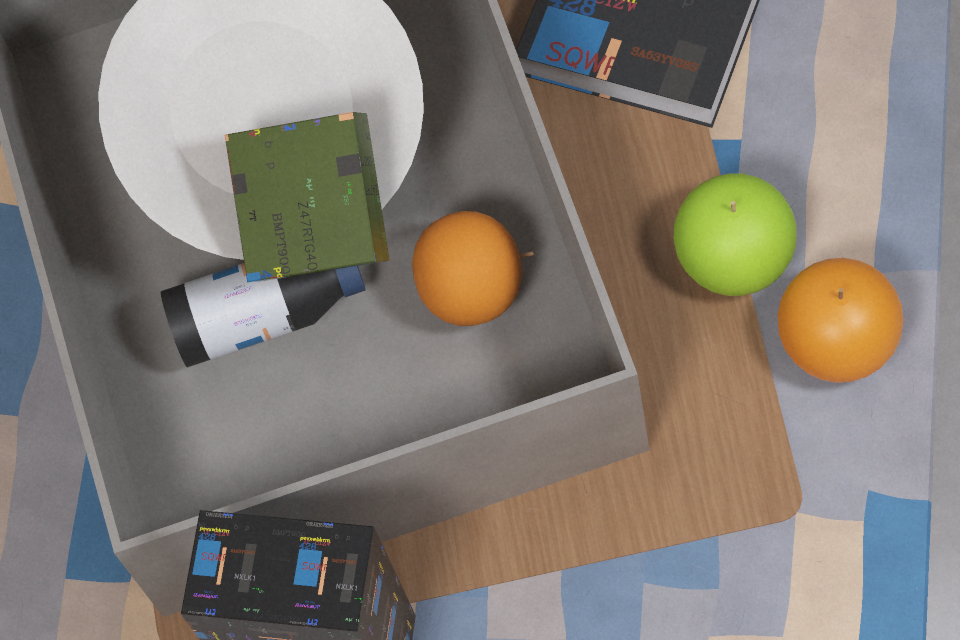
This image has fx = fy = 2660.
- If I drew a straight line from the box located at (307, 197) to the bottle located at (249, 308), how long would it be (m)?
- about 0.10m
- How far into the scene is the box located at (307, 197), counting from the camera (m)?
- about 1.50m
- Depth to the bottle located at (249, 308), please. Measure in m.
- about 1.57m
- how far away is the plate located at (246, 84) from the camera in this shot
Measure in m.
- about 1.57m
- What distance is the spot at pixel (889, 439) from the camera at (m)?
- about 1.55m
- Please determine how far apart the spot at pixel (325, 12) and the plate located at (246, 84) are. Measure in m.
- about 0.06m
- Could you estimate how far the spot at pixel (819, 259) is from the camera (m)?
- about 1.60m
